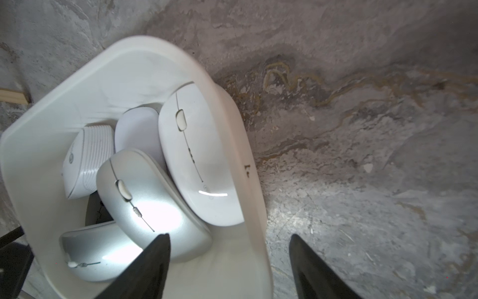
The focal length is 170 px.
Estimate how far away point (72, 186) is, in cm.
15.7
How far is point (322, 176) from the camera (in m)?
0.12
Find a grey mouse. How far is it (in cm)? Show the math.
Pixel: (148, 209)
Edge pixels: (110, 157), (188, 260)
Size in the image = √((188 - 110)² + (260 - 157)²) = 129 px
Real size ≈ 10.4 cm
Distance = focal length × real size / size in the image = 170 × 10.4 / 129 = 13.7 cm
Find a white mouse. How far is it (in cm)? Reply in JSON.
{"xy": [198, 166], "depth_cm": 12.0}
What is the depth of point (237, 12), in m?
0.12
